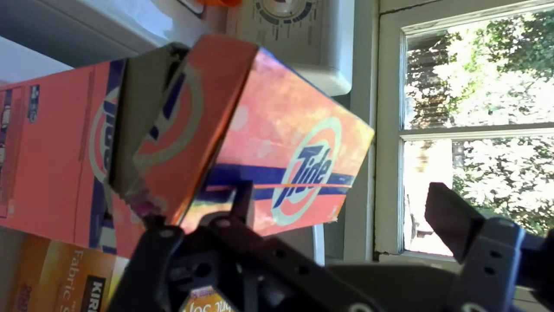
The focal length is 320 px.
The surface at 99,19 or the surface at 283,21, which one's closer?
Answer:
The surface at 99,19.
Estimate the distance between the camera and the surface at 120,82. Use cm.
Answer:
Approx. 16.2 centimetres.
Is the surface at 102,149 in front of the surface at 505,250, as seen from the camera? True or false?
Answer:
False.
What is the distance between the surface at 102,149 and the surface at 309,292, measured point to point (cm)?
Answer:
Approx. 13.8 centimetres.
